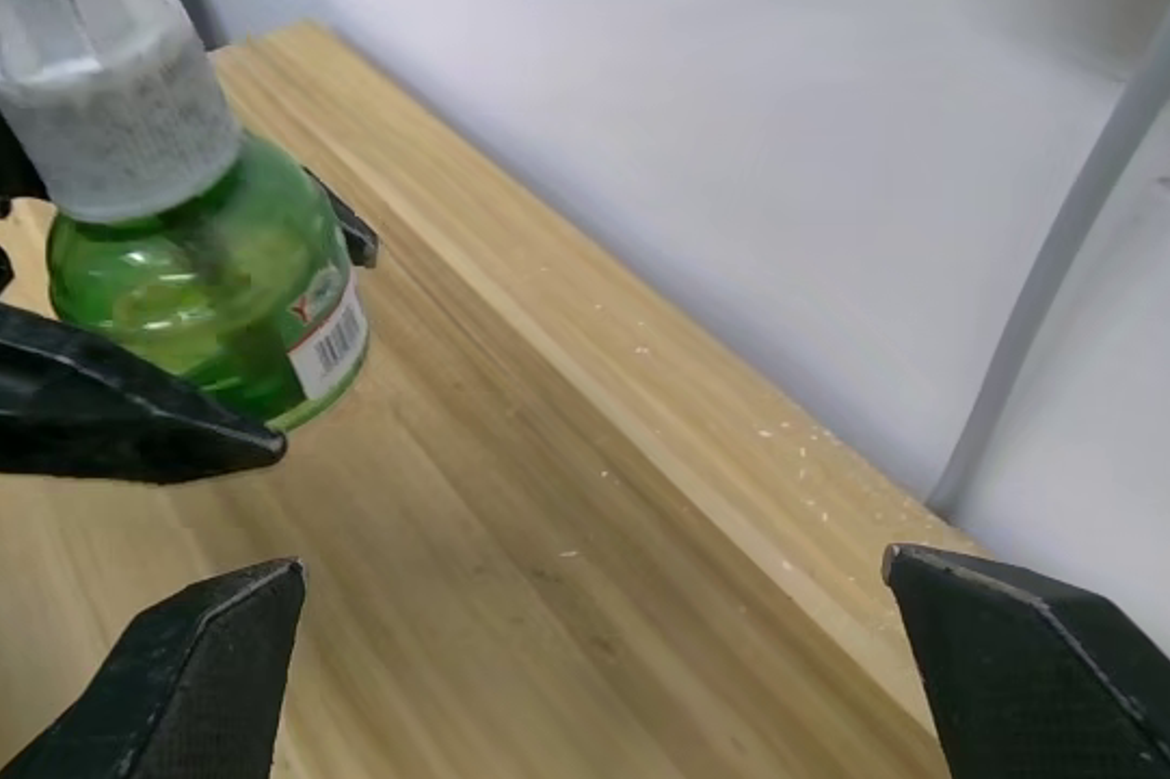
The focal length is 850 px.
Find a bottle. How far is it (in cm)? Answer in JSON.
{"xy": [197, 254], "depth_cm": 12.1}
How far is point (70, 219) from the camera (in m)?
0.120
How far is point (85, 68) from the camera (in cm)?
10.3
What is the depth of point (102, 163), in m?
0.110
